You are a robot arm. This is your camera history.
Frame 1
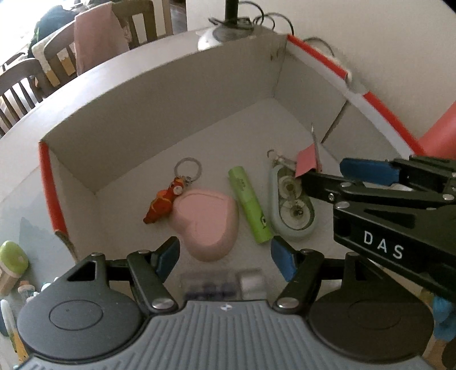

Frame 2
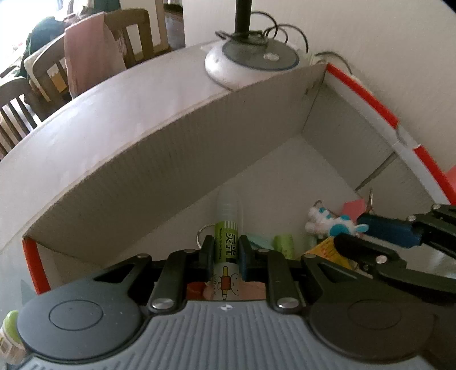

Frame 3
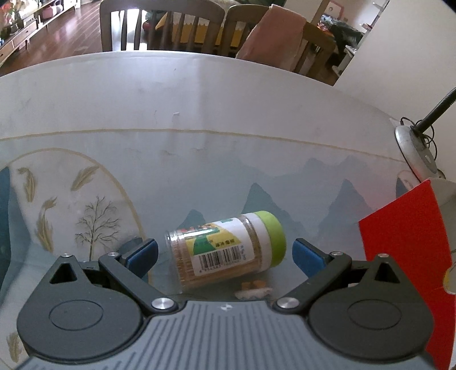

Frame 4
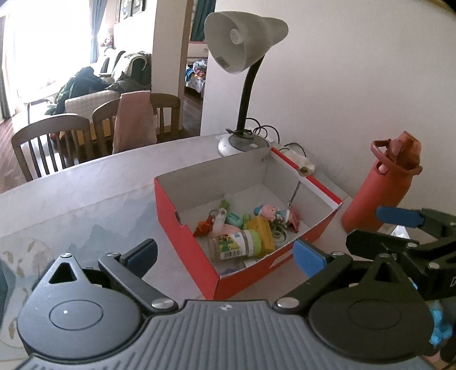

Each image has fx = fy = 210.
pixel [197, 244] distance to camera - 250mm
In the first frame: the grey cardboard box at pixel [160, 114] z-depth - 189mm
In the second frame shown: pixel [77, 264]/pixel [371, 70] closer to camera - pixel [77, 264]
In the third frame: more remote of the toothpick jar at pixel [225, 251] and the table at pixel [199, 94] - the table
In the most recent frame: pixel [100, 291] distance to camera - 59mm
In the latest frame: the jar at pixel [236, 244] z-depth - 312mm
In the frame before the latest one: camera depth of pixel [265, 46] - 638mm
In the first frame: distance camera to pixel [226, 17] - 311mm
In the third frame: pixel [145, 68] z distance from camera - 251mm
